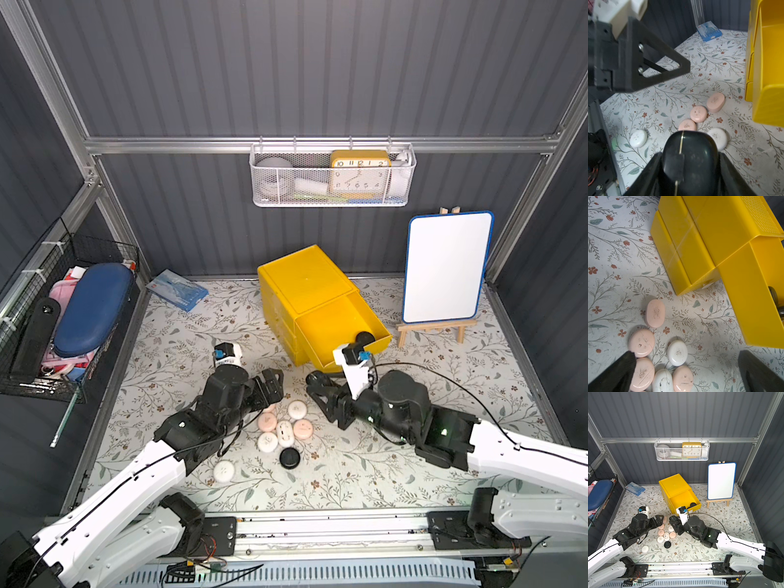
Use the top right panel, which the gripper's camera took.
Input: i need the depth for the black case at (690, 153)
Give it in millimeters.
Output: approx. 69 mm
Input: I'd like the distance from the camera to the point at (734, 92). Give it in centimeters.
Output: approx. 33.9 cm
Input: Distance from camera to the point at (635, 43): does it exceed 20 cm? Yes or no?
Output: no
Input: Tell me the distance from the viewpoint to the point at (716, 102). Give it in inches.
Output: approx. 12.0 in
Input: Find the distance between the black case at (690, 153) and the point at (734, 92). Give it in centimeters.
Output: approx. 31.3 cm
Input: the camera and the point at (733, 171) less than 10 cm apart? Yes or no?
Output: yes
